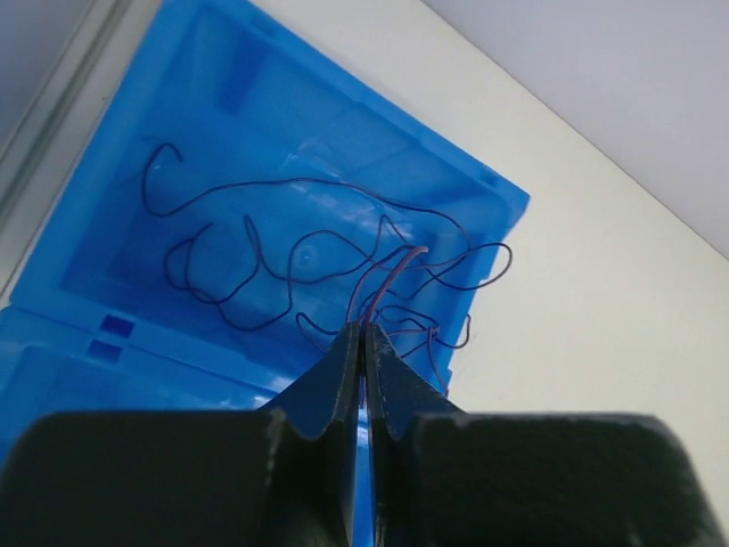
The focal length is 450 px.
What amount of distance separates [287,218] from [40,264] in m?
0.17

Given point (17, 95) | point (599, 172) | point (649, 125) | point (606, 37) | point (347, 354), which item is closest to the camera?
point (347, 354)

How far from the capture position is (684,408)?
0.52 m

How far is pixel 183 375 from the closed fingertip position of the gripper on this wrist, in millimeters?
86

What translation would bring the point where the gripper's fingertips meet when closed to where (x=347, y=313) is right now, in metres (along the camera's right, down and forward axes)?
(-0.007, 0.009, 0.176)

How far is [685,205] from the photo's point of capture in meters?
0.47

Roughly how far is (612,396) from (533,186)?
238 millimetres

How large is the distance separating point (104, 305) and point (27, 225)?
0.14 meters

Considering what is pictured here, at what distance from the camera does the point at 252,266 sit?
307 mm

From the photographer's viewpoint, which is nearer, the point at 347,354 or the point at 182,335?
the point at 347,354

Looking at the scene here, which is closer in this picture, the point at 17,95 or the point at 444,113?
the point at 17,95

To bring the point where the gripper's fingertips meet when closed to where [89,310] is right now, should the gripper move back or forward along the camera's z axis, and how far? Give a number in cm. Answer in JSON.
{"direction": "forward", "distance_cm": 2.4}

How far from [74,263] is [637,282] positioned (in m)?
0.50

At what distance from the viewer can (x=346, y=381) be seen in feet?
0.31

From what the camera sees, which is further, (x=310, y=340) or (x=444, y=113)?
(x=444, y=113)

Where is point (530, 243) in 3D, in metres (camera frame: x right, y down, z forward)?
(0.155, -0.031, 0.406)

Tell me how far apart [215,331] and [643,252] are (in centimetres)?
43.9

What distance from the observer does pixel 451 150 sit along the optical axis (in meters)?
0.24

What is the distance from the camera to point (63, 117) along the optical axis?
10.76 inches

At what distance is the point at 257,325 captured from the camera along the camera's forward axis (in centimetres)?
30.9

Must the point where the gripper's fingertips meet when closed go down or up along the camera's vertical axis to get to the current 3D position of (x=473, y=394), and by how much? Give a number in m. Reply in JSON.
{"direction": "down", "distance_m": 0.084}

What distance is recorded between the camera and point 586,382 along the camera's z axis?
0.44m

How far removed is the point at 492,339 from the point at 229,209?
0.801 feet

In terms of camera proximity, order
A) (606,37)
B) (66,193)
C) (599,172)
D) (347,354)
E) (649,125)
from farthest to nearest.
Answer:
(599,172) > (649,125) > (606,37) > (66,193) > (347,354)

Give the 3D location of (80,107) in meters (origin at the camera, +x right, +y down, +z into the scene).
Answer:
(-0.173, -0.105, 0.277)

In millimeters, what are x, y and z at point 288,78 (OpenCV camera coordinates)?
(-35, -98, 220)

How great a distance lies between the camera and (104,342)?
177mm
